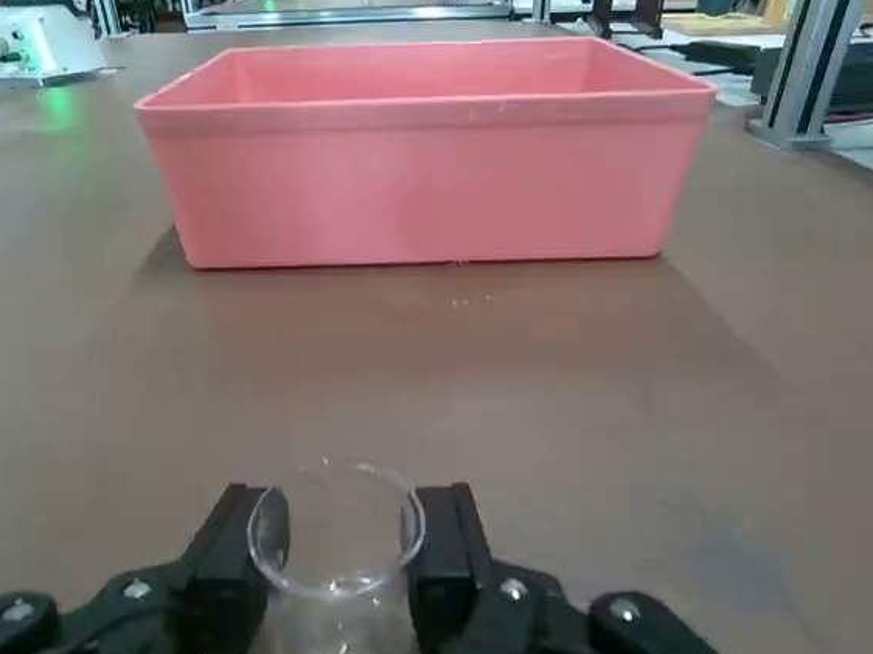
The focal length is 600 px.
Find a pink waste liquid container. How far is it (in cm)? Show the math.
Location: (421, 176)
Edges: (155, 159), (696, 145)
Span in pixels = sqrt((696 - 155)^2 + (159 - 145)^2) = 541 px
True span: about 30.1 cm
Distance = focal length * true span / span in pixels = 600 * 30.1 / 541 = 33.4 cm
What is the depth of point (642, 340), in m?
0.30
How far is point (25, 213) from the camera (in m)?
0.48
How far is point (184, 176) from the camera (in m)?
0.34
